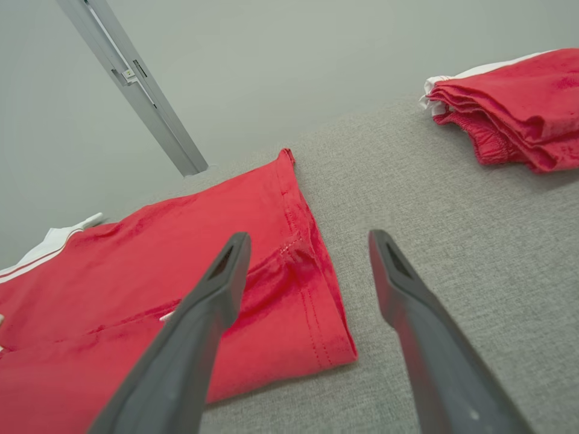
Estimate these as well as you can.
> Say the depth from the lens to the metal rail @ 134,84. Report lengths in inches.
about 24.2 inches
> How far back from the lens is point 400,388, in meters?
about 0.142 meters
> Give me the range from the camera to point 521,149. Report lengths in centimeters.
about 18.9 centimeters
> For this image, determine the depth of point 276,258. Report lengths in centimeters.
about 18.0 centimeters
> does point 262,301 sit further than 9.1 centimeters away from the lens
yes
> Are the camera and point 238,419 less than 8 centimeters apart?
no
